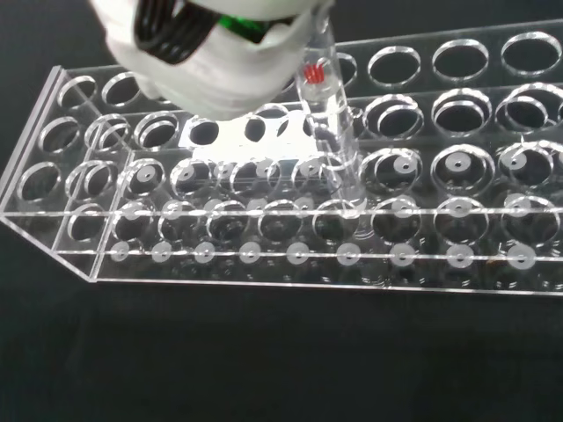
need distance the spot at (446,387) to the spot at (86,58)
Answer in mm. The distance is about 309 mm.
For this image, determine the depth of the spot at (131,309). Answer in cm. Roughly 26.1 cm from the viewpoint.
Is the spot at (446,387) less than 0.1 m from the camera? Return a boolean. false
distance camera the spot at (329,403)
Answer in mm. Maybe 215 mm.
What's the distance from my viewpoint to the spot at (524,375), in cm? 20.2 cm or so.
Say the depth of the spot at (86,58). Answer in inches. The depth is 14.6 in.
